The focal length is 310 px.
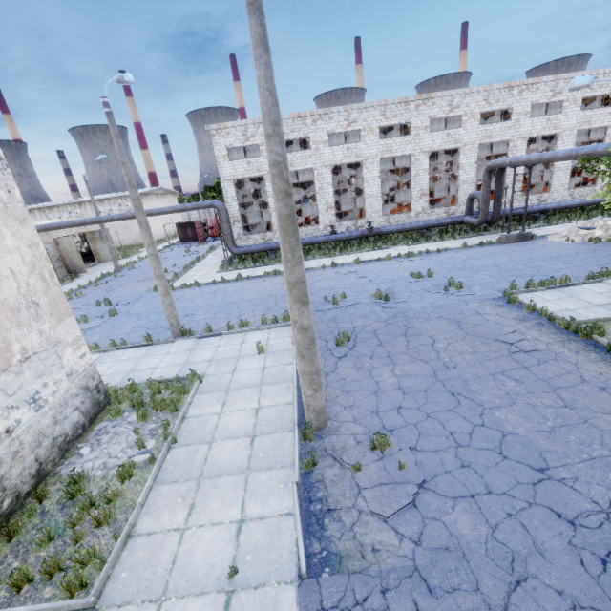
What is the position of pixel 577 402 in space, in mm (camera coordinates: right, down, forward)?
(6137, 2189, 6902)

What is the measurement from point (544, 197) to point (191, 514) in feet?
124

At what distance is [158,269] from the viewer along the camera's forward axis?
12.2 meters

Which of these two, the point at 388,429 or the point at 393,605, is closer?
the point at 393,605

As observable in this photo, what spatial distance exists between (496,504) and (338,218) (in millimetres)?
31304

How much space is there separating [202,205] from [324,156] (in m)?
11.7

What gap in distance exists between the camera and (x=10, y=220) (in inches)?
273

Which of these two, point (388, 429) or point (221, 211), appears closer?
point (388, 429)

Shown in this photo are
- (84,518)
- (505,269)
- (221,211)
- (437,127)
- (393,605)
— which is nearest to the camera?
(393,605)

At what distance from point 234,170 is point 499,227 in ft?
77.2

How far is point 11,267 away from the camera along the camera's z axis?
6.81m

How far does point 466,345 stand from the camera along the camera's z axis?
971 centimetres

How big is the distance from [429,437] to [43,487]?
845 cm

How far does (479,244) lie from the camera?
20938 millimetres

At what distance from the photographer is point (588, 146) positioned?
1427 cm

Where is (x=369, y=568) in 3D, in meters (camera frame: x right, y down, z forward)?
(0.95, 3.86, 4.48)

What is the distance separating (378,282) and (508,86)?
23716 mm

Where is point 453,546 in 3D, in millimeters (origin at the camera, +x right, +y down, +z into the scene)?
(2236, 3631, 4602)

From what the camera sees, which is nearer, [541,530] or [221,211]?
[541,530]

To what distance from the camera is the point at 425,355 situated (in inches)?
372

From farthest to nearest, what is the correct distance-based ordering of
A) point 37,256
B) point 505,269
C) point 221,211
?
point 221,211 → point 505,269 → point 37,256

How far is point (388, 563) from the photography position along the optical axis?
451 cm

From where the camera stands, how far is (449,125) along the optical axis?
4322 centimetres
